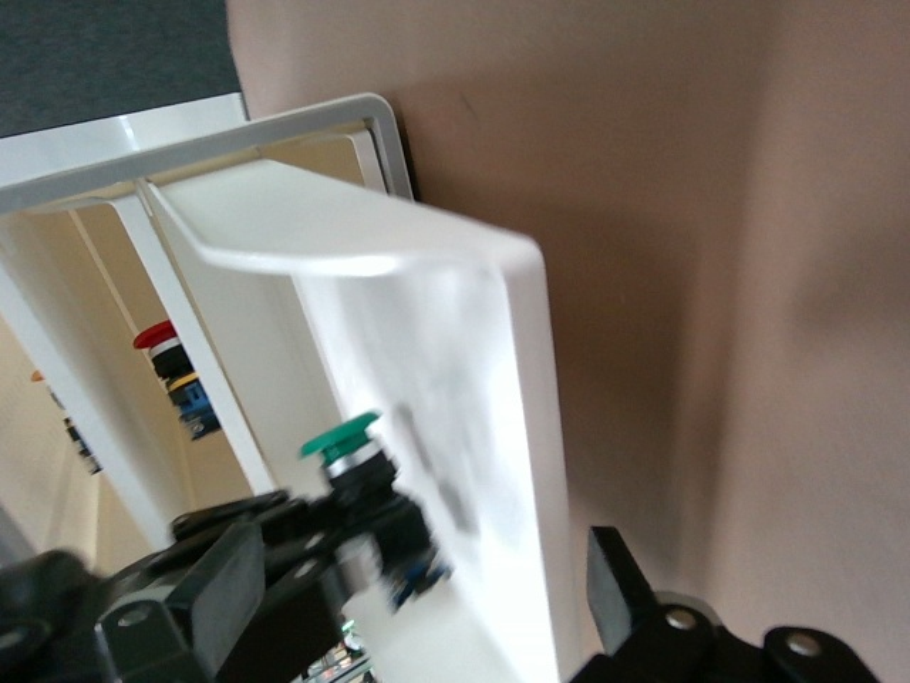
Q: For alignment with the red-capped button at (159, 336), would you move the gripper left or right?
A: left
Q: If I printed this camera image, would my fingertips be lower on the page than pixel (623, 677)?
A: no
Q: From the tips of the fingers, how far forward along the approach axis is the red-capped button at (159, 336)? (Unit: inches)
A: 7.6
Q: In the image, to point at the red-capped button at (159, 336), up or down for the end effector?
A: up
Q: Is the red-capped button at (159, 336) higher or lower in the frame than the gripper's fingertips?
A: higher
